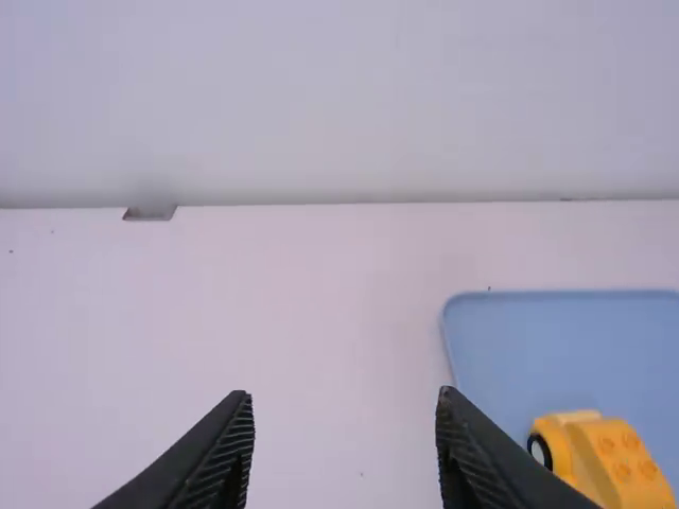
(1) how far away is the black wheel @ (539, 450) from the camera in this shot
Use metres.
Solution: 0.298 metres
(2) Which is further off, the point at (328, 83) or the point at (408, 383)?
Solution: the point at (328, 83)
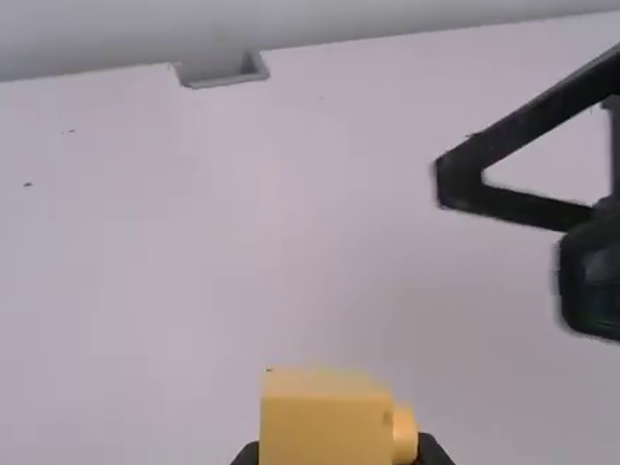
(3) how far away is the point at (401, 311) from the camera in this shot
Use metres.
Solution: 0.321 metres
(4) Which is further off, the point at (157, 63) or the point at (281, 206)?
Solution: the point at (157, 63)
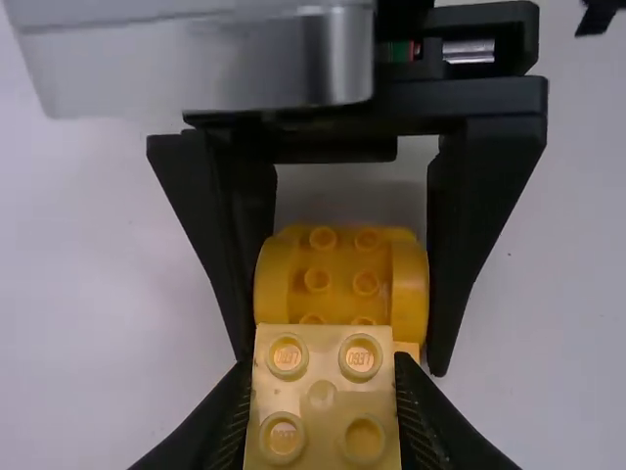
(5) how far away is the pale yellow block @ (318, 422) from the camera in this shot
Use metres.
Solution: 0.081 metres
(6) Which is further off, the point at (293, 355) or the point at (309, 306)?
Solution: the point at (309, 306)
